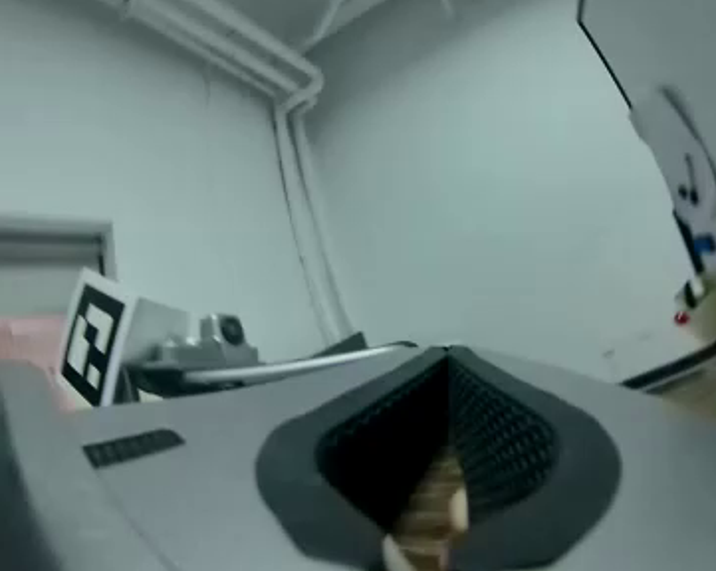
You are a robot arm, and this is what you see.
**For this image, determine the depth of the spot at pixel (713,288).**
Estimated at 37.9 cm.

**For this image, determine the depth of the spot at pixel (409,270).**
Estimated at 204.4 cm.

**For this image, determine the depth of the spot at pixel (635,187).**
Estimated at 118.1 cm.

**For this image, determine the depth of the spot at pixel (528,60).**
Estimated at 136.4 cm.

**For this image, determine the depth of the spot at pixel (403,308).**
Estimated at 210.5 cm.

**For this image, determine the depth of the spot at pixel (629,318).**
Estimated at 133.8 cm.

